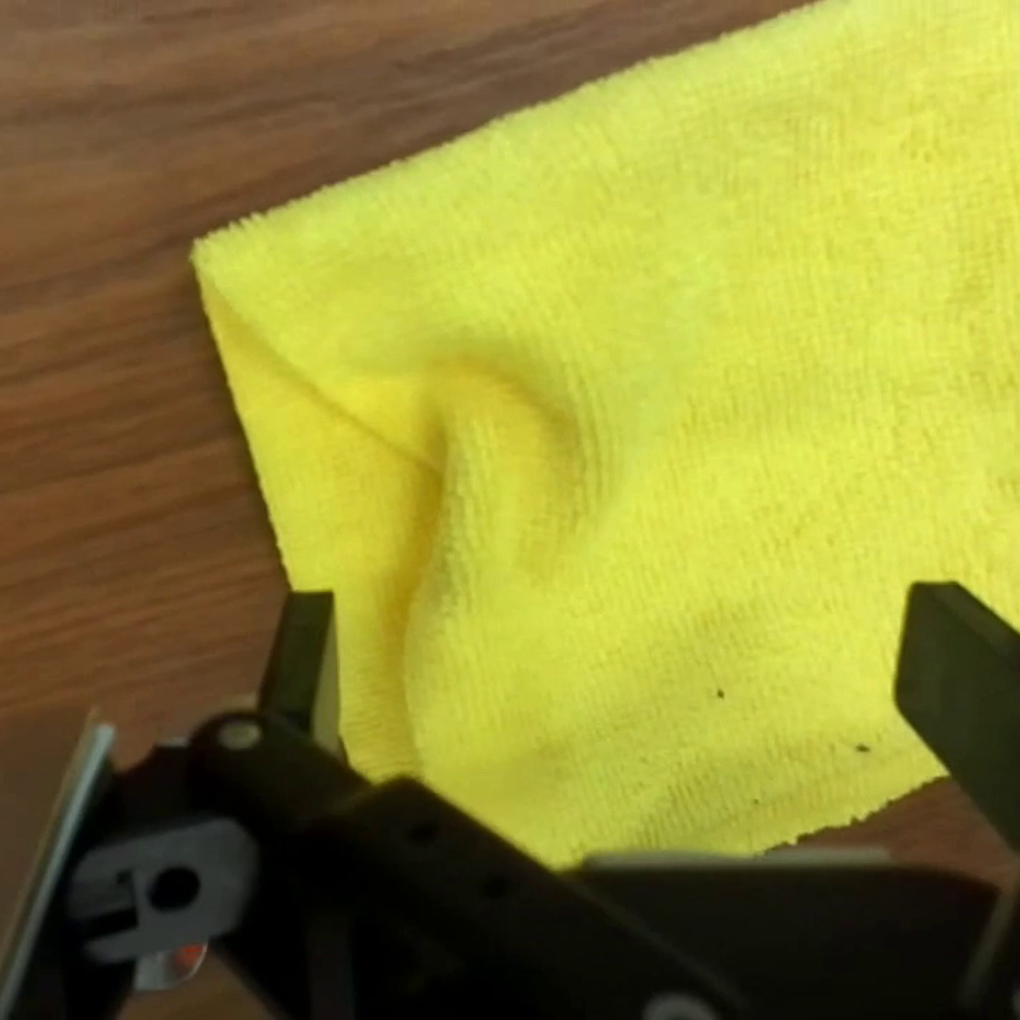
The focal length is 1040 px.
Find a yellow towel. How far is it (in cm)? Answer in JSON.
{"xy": [656, 352], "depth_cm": 18.0}
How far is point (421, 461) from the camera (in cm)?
18.6
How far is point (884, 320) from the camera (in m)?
0.188
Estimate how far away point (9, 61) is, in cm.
16.6
